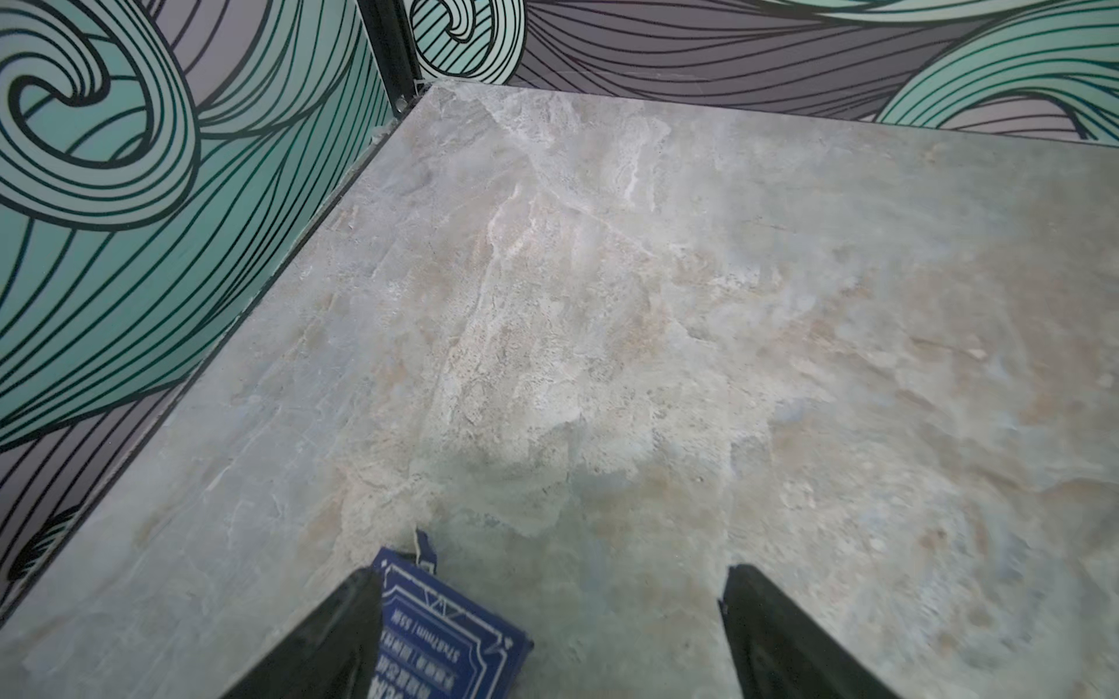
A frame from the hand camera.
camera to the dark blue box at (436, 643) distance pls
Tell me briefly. Looks like 128 mm.
